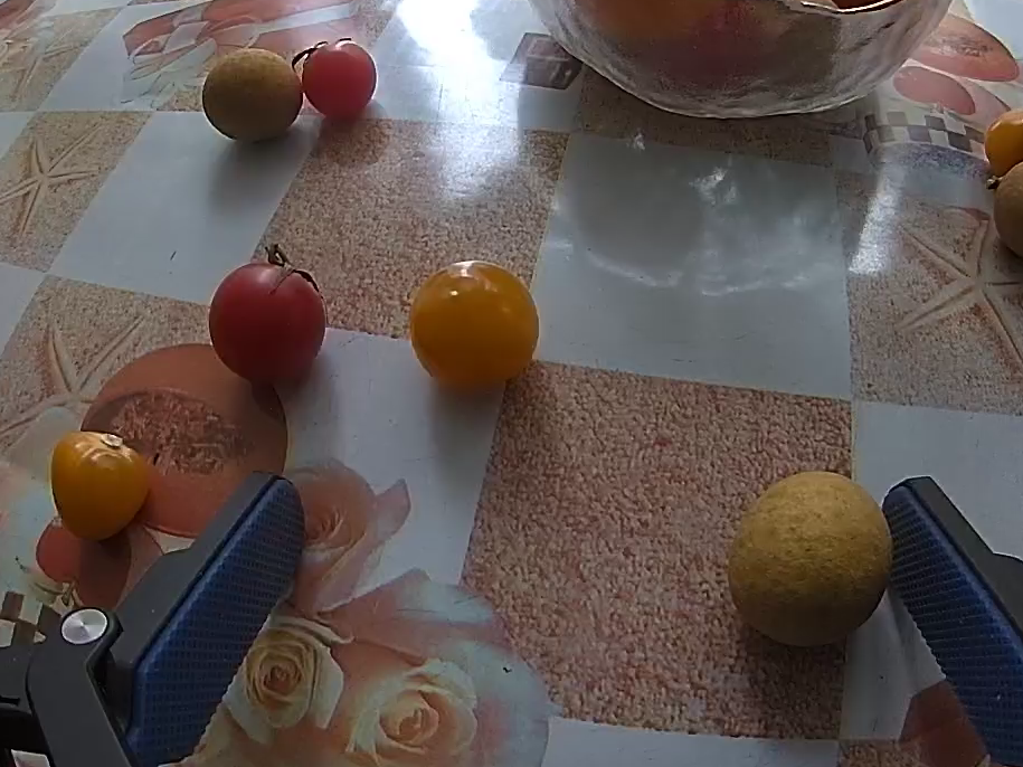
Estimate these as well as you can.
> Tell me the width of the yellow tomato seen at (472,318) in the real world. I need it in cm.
2.3 cm
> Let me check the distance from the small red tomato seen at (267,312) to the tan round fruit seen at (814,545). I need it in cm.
10.0 cm
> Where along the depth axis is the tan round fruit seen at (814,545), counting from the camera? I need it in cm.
8.9 cm
